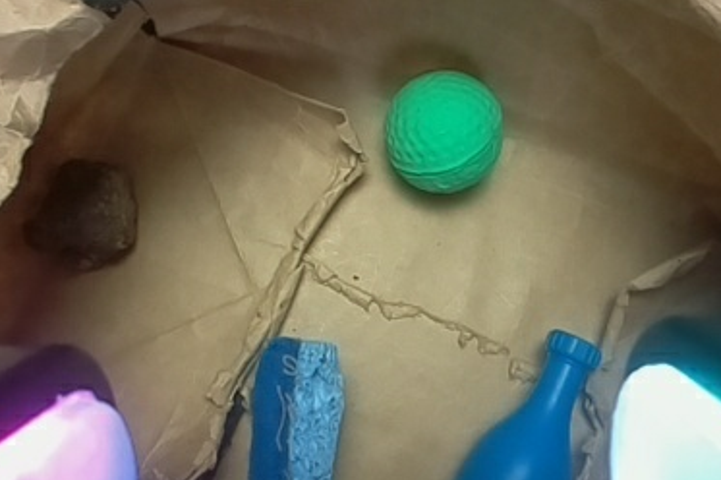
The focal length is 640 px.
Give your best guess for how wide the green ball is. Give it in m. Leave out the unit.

0.037

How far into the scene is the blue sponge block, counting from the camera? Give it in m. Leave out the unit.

0.177

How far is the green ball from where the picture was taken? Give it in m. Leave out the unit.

0.201

